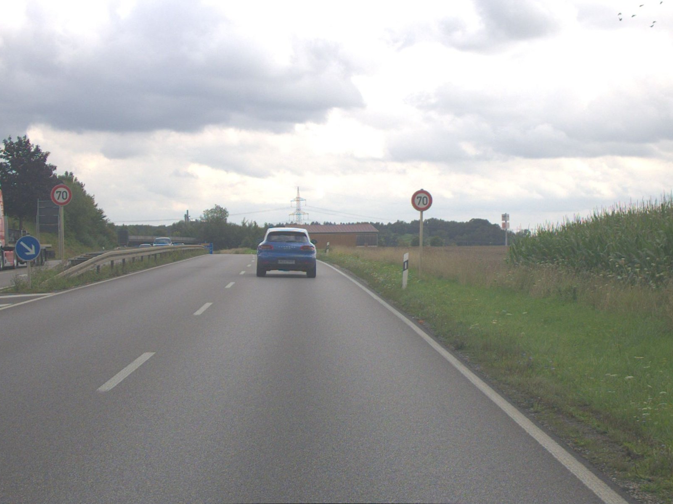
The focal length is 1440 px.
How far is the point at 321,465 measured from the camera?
370 inches

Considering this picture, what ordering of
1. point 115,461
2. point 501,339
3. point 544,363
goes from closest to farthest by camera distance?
point 115,461, point 544,363, point 501,339

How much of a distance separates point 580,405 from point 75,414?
14.5 ft

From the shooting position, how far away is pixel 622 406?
494 inches

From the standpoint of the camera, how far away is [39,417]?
11.6m

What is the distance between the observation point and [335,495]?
8.40 meters

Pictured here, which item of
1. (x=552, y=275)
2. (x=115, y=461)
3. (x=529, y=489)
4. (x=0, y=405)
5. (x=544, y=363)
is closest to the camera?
(x=529, y=489)

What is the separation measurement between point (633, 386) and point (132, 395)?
15.1 ft

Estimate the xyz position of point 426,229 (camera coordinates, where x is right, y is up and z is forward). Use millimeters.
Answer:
(2600, 652, 41668)

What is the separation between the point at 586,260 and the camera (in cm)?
3411

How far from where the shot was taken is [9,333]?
67.7ft

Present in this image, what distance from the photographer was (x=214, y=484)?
28.4 feet

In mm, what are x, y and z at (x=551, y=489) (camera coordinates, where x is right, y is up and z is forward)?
(1283, -1409, 8599)

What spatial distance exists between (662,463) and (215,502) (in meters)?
3.34

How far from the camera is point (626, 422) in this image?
37.8 feet

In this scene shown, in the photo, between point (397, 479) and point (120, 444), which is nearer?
point (397, 479)

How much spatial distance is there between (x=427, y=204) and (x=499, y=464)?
105 ft

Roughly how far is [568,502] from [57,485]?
2.98m

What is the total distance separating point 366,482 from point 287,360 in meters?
8.06

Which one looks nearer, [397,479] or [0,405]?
[397,479]

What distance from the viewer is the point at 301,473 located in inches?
358

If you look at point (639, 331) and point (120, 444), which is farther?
point (639, 331)

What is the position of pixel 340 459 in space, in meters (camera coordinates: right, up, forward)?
(0.03, -1.39, 9.70)
